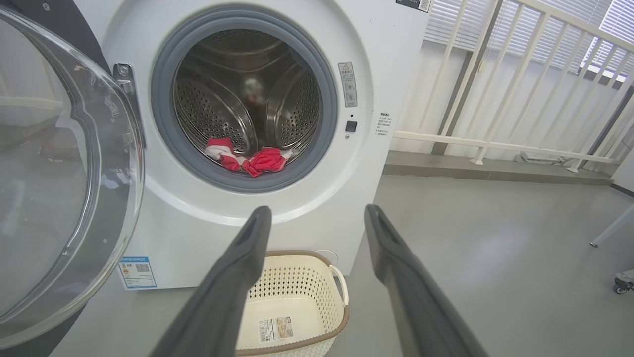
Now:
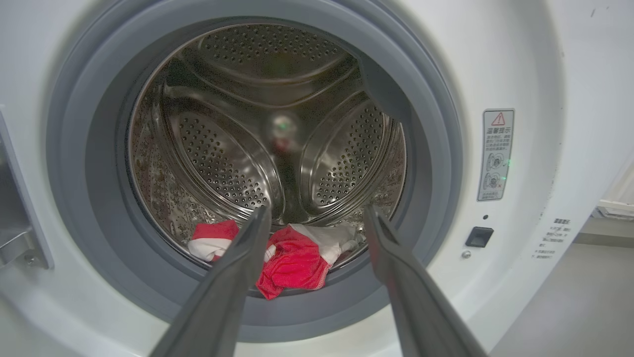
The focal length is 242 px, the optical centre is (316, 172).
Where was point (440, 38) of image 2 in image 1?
[313, 35]
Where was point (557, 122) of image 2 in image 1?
[368, 67]
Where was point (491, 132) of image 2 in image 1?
[343, 73]
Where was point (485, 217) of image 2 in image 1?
[351, 115]
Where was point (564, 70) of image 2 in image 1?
[364, 45]
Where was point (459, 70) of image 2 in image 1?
[324, 47]
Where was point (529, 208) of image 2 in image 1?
[368, 108]
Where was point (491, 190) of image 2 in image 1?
[350, 101]
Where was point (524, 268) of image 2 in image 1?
[373, 140]
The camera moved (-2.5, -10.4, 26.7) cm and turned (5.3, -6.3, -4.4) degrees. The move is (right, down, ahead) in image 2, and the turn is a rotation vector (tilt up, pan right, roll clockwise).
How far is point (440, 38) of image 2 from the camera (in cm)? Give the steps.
Same point in image 1: (313, 35)
Lens distortion: small
Corrected for the turn = (313, 35) rotated by (-5.3, 6.3, 4.4) degrees = (349, 64)
Shift in x = 349 − 440 = -91 px
Pixels from centre = 349 − 316 = 33 px
Depth = (focal length × move right − pixels from centre × move ahead) / shift = (242 × (-2.5) − 33 × 26.7) / (-91) = (-605 − 881.1) / (-91) = -1486.1 / (-91) = 16.3 cm
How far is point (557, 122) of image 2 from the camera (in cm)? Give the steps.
Same point in image 1: (368, 67)
Lens distortion: too large to triangulate
Depth by eye ≈ 17.2 cm
